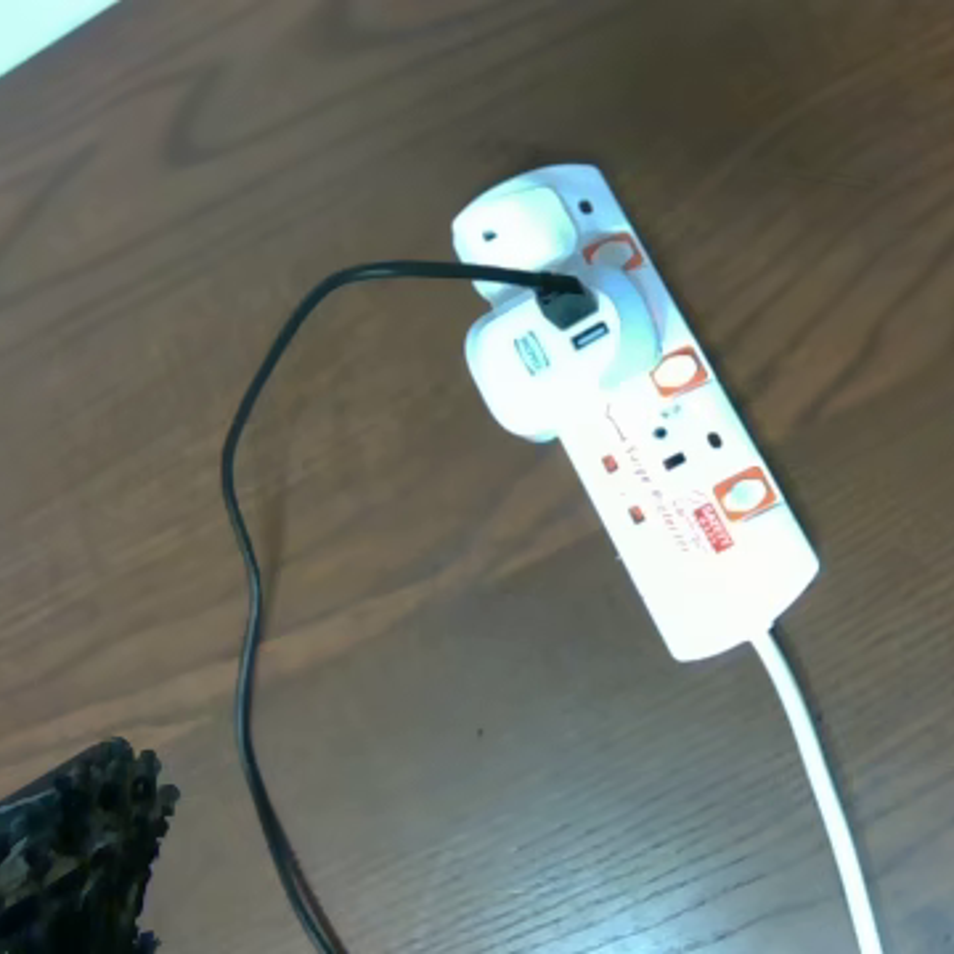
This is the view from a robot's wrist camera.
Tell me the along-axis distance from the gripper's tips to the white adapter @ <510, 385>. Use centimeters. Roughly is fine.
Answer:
~23 cm
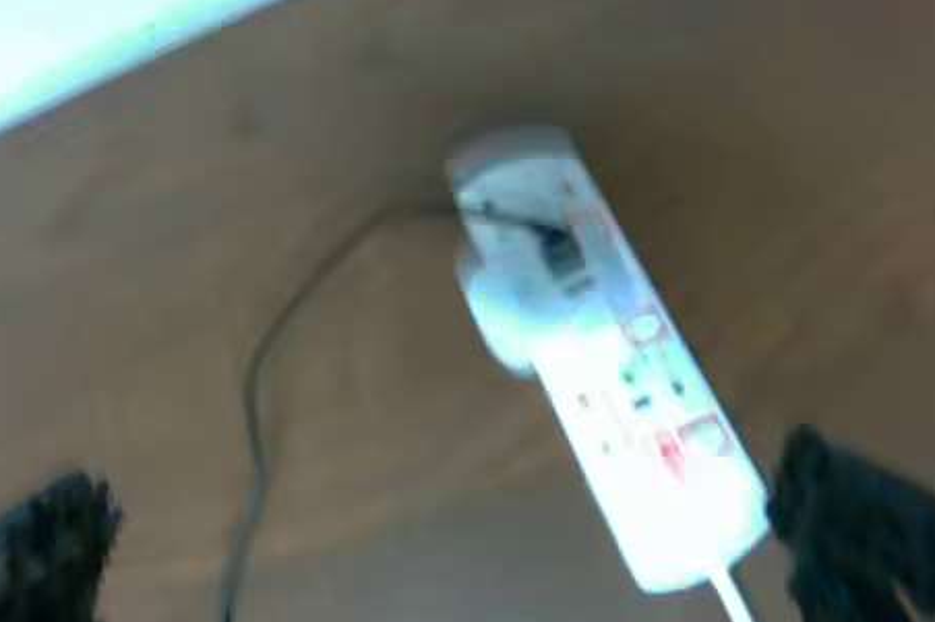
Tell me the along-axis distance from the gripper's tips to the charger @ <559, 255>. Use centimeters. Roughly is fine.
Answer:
~19 cm
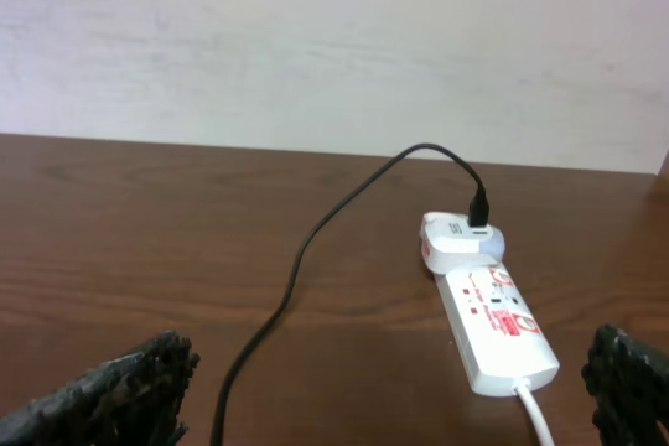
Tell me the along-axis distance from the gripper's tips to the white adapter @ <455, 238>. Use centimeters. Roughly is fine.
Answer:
~23 cm
